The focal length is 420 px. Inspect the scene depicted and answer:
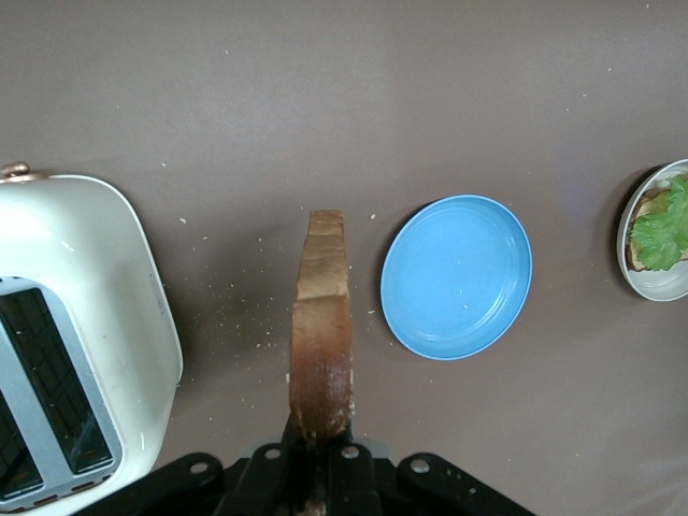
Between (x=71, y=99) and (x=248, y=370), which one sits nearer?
(x=71, y=99)

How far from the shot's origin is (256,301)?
445mm

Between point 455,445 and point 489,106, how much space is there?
0.439 meters

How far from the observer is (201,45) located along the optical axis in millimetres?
378

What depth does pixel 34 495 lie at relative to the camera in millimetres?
269

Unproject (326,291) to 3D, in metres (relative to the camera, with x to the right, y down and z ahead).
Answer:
(-0.007, 0.010, 0.139)

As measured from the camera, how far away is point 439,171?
1.548ft

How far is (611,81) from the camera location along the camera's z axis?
509 mm

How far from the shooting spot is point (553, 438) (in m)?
0.618

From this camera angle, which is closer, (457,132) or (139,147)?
(139,147)

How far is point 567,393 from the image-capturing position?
1.989ft

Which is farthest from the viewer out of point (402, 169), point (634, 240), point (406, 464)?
point (634, 240)

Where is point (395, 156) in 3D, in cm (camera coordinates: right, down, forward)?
(5.1, -11.5, 45.3)

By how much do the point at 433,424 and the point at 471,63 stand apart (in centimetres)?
44.2

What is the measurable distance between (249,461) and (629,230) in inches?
23.22

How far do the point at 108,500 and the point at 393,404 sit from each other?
1.510 feet

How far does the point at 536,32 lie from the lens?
1.535 ft
